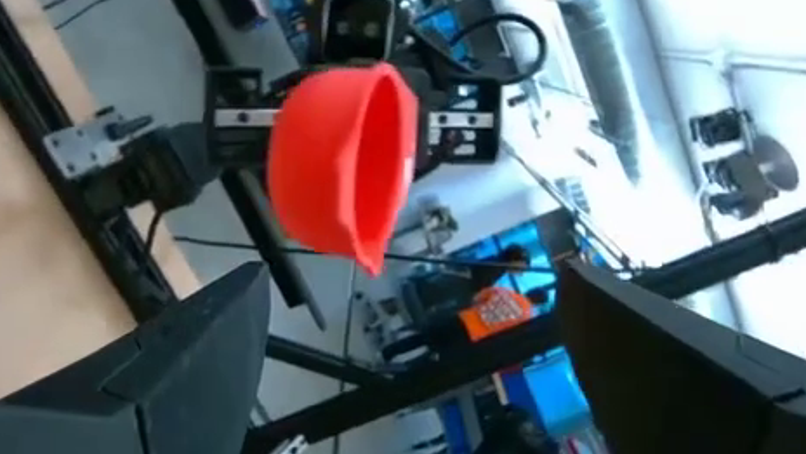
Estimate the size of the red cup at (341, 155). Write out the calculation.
Physical span ≈ 5.4 cm
Endpoints: (311, 247), (371, 66)
Span in pixels = √((371 - 311)² + (247 - 66)²) = 191 px
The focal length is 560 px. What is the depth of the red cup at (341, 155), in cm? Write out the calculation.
Depth = focal length × physical span / span in pixels = 560 × 5.4 / 191 = 15.8 cm
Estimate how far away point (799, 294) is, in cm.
334.9
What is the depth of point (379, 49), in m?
0.346
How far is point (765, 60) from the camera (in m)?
3.016
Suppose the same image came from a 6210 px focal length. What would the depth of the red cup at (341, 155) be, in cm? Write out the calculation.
Depth = focal length × physical span / span in pixels = 6210 × 5.4 / 191 = 175.6 cm
